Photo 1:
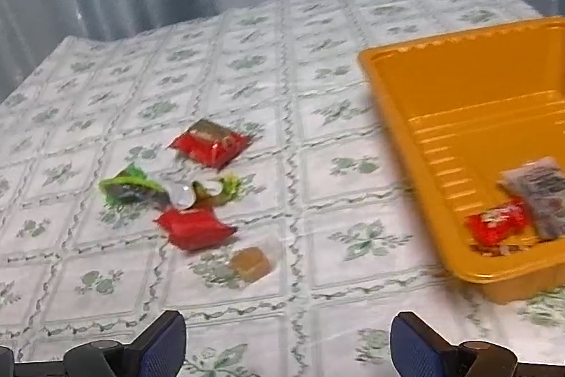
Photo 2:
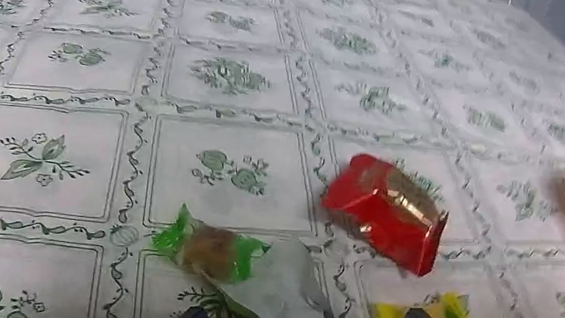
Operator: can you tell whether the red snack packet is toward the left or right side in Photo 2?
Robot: right
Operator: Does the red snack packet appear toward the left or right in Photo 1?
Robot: left
